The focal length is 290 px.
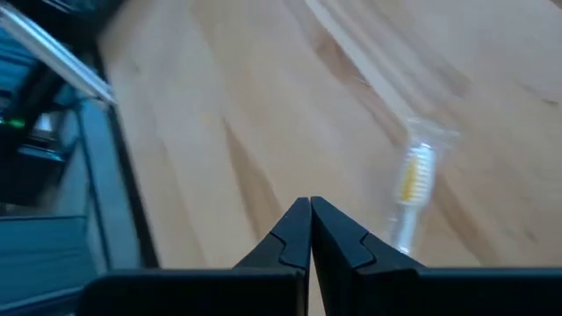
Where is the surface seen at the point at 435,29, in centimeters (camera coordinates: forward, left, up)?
(16.1, -8.5, 7.4)

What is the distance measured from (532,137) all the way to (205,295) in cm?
16.2

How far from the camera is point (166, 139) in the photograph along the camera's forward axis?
0.892 ft

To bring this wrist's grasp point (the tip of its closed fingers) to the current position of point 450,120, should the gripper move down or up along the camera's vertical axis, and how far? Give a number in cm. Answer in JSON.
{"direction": "up", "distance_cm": 3.9}

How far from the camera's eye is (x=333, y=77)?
0.624 ft

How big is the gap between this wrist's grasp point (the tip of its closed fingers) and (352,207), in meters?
0.070

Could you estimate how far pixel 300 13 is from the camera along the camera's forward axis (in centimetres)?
21.1

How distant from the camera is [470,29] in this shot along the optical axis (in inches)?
6.00

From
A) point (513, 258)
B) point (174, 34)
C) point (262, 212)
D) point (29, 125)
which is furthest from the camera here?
point (29, 125)

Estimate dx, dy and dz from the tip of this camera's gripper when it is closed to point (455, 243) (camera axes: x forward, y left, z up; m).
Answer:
(0.033, -0.074, -0.024)

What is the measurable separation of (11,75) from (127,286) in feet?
1.897

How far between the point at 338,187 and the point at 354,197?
12mm

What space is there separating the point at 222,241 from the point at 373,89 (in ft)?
0.507

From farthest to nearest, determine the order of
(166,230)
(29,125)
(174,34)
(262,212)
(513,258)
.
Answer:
(29,125), (174,34), (166,230), (262,212), (513,258)

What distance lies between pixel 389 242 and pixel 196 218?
0.507 feet

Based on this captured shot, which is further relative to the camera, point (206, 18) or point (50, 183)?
point (50, 183)

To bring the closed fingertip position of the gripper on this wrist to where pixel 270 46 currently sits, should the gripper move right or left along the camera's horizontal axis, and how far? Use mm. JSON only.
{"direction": "left", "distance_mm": 23}

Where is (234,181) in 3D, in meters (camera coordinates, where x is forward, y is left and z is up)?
(0.221, 0.041, -0.017)

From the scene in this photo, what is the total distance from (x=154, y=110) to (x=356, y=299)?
0.286m

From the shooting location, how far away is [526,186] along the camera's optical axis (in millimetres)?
132

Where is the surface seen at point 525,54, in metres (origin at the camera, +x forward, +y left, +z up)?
(0.139, -0.117, 0.051)

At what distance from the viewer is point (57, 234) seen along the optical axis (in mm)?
1739

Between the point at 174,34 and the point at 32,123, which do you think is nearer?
the point at 174,34

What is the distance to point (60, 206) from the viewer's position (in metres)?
2.120

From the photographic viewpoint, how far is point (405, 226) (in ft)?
0.509

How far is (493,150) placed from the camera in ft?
0.458

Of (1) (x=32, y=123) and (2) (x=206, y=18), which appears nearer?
(2) (x=206, y=18)
